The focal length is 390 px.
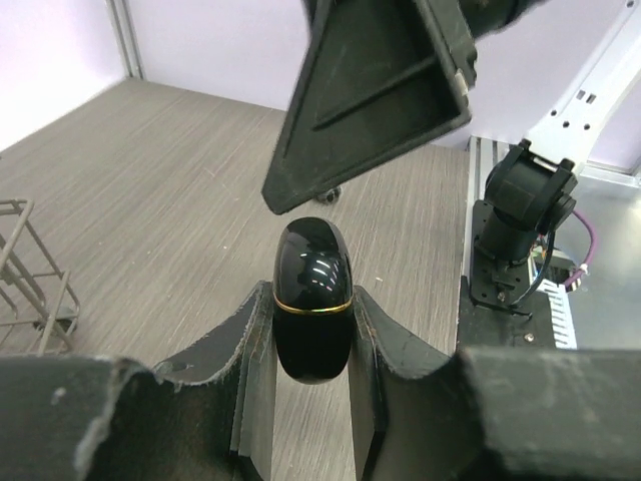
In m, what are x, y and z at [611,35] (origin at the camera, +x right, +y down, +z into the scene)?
(0.277, -0.197, 0.372)

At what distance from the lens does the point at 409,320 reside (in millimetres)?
434

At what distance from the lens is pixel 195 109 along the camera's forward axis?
73.5 centimetres

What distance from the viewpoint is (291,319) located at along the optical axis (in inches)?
4.35

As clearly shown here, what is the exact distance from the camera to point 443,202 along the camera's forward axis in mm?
591

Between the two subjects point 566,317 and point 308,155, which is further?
point 566,317

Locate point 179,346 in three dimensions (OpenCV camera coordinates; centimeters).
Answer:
(-14.1, 10.3, 38.9)

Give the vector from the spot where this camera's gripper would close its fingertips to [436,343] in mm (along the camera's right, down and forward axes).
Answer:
(125, 88, 266)

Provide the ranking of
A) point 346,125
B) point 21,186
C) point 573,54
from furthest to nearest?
point 573,54
point 21,186
point 346,125

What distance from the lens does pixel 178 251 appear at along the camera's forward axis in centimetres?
47.8

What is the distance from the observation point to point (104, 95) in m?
0.74

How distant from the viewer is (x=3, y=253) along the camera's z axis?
239 mm

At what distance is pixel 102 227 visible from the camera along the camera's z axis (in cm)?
49.5

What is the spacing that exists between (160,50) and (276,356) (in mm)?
863

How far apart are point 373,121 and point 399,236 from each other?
0.40 metres

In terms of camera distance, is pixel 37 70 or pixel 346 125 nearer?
pixel 346 125

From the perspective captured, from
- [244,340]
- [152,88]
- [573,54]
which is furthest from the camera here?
[152,88]

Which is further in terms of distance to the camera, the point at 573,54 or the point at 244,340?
the point at 573,54

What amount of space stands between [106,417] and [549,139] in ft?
1.52

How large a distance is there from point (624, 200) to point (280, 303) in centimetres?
72.6

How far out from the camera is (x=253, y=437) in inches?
3.20

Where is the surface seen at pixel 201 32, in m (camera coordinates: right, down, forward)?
(-0.230, -0.404, 0.749)

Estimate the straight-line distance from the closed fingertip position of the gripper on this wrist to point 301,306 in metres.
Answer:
0.04

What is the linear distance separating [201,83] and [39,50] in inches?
11.00

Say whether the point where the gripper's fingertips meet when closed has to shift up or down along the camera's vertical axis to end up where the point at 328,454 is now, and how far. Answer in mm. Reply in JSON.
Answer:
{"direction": "down", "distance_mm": 160}

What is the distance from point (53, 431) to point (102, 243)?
51.0 centimetres

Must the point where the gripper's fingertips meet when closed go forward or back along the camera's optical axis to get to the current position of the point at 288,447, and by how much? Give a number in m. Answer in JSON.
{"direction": "forward", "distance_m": 0.181}
